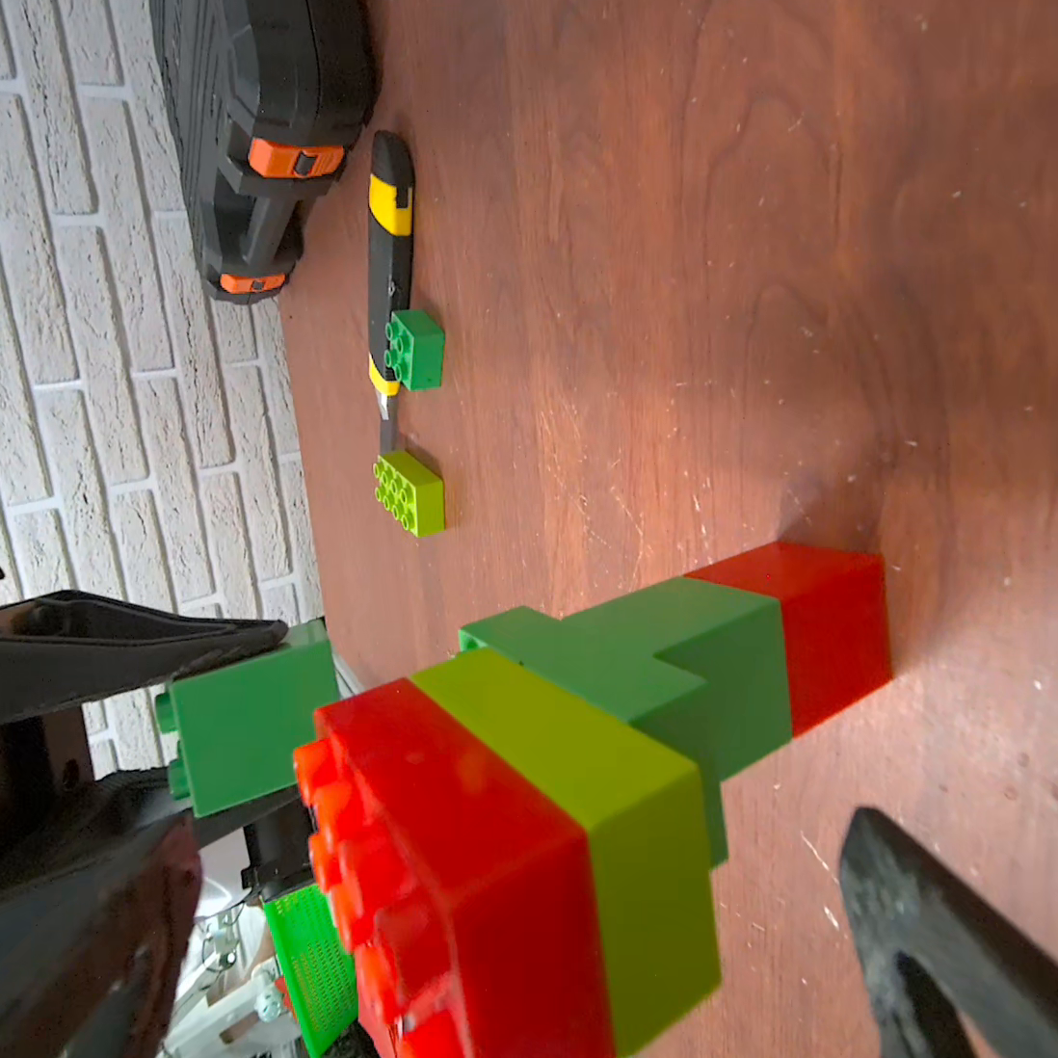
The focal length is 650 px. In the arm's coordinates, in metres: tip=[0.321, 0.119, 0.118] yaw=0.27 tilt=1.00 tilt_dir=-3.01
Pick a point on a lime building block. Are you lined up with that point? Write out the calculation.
Lime building block: pixel (592, 746)
Where the gripper would land if lowered vertically: (706, 749)
Offset right in the picture ≈ -0.004 m
Offset up in the picture ≈ 0.008 m
Picture right, in the arm's axes = (cos(yaw), sin(yaw)) = (cos(0.27), sin(0.27)) = (0.964, 0.267)
Picture up, in the arm's axes = (-sin(yaw), cos(yaw)) = (-0.267, 0.964)
Move = offset right × picture right + offset up × picture up = -0.004 × (0.964, 0.267) + 0.008 × (-0.267, 0.964) = (-0.006, 0.007) m
Target = tip + move = (0.321, 0.119) + (-0.006, 0.007) = (0.315, 0.126) m
Distance to move = √((-0.006)² + 0.007²) = 0.009 m
Lined up (within 0.02 m)? 0.009 < 0.02, so yes
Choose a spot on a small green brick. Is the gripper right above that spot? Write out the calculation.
Small green brick: pixel (418, 349)
Where the gripper would land if lowered vertically: (706, 749)
Offset right in the picture ≈ -0.261 m
Offset up in the picture ≈ 0.025 m
Picture right, in the arm's axes = (cos(yaw), sin(yaw)) = (cos(0.27), sin(0.27)) = (0.964, 0.267)
Picture up, in the arm's axes = (-sin(yaw), cos(yaw)) = (-0.267, 0.964)
Move = offset right × picture right + offset up × picture up = -0.261 × (0.964, 0.267) + 0.025 × (-0.267, 0.964) = (-0.258, -0.046) m
Target = tip + move = (0.321, 0.119) + (-0.258, -0.046) = (0.063, 0.073) m
Distance to move = √((-0.258)² + (-0.046)²) = 0.262 m
Lined up (within 0.02 m)? 0.262 ≥ 0.02, so no
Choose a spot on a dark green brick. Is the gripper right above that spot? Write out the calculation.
Dark green brick: pixel (254, 715)
Where the gripper would land if lowered vertically: (706, 749)
Offset right in the picture ≈ -0.077 m
Offset up in the picture ≈ -0.018 m (as if seen from straight overhead; perspective puts the point's pixel above the landing spot)
Picture right, in the arm's axes = (cos(yaw), sin(yaw)) = (cos(0.27), sin(0.27)) = (0.964, 0.267)
Picture up, in the arm's axes = (-sin(yaw), cos(yaw)) = (-0.267, 0.964)
Move = offset right × picture right + offset up × picture up = -0.077 × (0.964, 0.267) + (-0.018) × (-0.267, 0.964) = (-0.069, -0.038) m
Target = tip + move = (0.321, 0.119) + (-0.069, -0.038) = (0.252, 0.081) m
Distance to move = √((-0.069)² + (-0.038)²) = 0.079 m
Lined up (within 0.02 m)? 0.079 ≥ 0.02, so no
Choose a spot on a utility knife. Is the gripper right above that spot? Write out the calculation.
Utility knife: pixel (392, 245)
Where the gripper would land if lowered vertically: (706, 749)
Offset right in the picture ≈ -0.295 m
Offset up in the picture ≈ 0.073 m
Picture right, in the arm's axes = (cos(yaw), sin(yaw)) = (cos(0.27), sin(0.27)) = (0.964, 0.267)
Picture up, in the arm's axes = (-sin(yaw), cos(yaw)) = (-0.267, 0.964)
Move = offset right × picture right + offset up × picture up = -0.295 × (0.964, 0.267) + 0.073 × (-0.267, 0.964) = (-0.304, -0.008) m
Target = tip + move = (0.321, 0.119) + (-0.304, -0.008) = (0.017, 0.111) m
Distance to move = √((-0.304)² + (-0.008)²) = 0.304 m
Lined up (within 0.02 m)? 0.304 ≥ 0.02, so no
